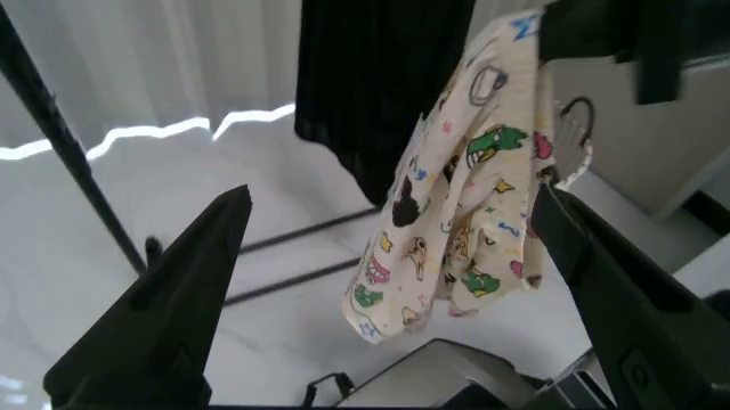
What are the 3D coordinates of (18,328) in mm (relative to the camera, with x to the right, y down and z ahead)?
(-816, 292, 870)

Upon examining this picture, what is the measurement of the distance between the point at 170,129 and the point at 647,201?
1880mm

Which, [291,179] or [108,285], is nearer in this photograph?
[108,285]

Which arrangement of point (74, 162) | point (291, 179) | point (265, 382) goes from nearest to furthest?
point (74, 162) → point (265, 382) → point (291, 179)

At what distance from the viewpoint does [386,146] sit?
31.20 inches

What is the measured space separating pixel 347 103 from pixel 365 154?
4.61 inches

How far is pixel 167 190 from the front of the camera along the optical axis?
1.210 m

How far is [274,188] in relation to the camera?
1.288m

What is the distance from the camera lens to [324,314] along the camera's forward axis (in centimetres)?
100.7

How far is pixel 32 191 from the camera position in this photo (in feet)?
3.683

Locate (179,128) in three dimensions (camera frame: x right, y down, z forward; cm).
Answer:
(-69.5, -29.5, 140.0)

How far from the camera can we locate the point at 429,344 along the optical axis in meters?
0.737

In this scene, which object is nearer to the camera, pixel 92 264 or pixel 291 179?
pixel 92 264

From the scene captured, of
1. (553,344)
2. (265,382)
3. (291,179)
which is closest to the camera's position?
(265,382)

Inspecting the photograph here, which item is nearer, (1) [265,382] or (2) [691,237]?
(1) [265,382]

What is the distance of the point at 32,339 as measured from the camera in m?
0.858

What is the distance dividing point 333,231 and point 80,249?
718 mm

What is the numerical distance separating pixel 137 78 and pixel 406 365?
1.234 m

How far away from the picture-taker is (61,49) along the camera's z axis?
107.6 cm

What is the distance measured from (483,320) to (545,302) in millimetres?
226

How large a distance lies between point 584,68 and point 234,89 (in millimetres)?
1441

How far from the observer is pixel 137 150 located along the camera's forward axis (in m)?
1.300

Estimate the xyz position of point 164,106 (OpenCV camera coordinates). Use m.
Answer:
(-0.722, -0.363, 1.344)
